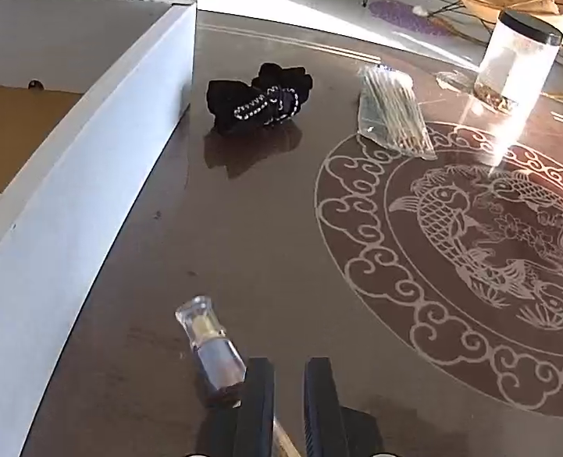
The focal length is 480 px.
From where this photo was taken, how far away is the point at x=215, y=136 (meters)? ~0.405 meters
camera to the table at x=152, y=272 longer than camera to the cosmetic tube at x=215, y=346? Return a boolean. true
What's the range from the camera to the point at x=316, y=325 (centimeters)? ~28.0 centimeters
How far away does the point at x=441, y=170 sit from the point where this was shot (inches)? ~16.6 inches
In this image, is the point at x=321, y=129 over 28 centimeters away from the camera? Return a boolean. true
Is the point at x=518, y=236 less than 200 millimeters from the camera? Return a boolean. false
